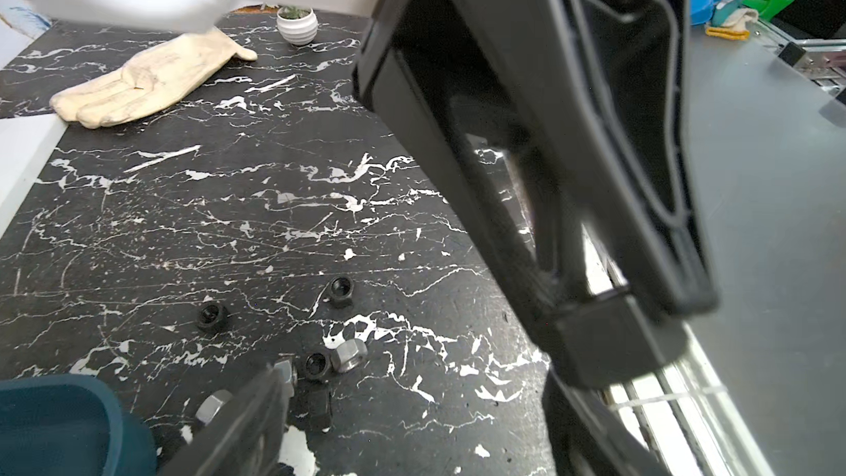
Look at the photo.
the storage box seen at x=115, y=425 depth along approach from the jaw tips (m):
0.052
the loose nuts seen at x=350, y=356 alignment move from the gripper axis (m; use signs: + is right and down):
-0.049, 0.127
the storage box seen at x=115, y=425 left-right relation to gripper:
left
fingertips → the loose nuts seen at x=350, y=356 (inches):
6.9
